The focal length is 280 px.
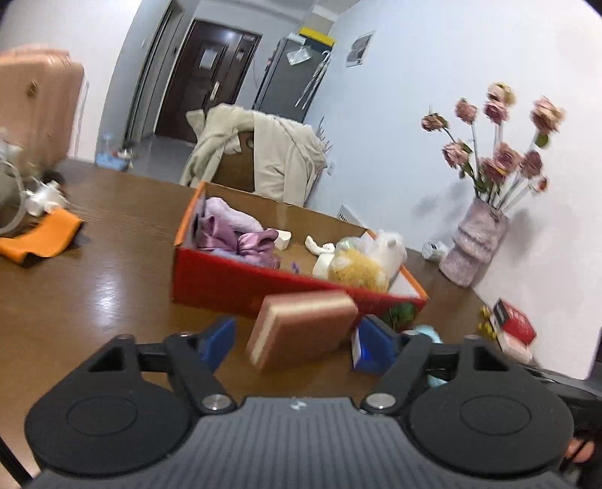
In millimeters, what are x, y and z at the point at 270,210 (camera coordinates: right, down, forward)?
(-52, -70, 484)

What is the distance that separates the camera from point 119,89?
2011 millimetres

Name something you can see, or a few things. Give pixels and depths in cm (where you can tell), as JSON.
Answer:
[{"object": "orange cloth", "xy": [41, 237]}, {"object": "red cardboard box", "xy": [233, 282], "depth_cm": 27.7}, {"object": "brown sponge block", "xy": [301, 327], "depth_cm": 24.0}, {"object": "small red box", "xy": [517, 325], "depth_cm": 46.5}, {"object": "yellow plush", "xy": [358, 269], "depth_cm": 37.0}, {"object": "wooden table", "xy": [94, 286], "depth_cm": 24.1}]

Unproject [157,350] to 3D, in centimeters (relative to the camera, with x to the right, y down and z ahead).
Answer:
(-5.2, 3.6, 8.7)

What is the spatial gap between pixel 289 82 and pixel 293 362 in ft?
9.682

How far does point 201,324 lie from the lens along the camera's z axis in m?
0.269

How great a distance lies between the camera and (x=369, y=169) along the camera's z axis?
1.440m

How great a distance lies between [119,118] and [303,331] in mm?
3250

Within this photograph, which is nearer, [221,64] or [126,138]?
[126,138]

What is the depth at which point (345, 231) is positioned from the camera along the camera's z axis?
534mm

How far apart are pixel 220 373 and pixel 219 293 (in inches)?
3.39

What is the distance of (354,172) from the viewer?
1.577 m

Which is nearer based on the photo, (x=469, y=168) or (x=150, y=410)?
(x=150, y=410)

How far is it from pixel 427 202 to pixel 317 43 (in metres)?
2.506

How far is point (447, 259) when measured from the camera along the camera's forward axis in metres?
0.724

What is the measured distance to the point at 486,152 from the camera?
740 mm

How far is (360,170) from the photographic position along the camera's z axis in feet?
4.995

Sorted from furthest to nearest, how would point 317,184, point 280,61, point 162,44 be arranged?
point 162,44, point 280,61, point 317,184
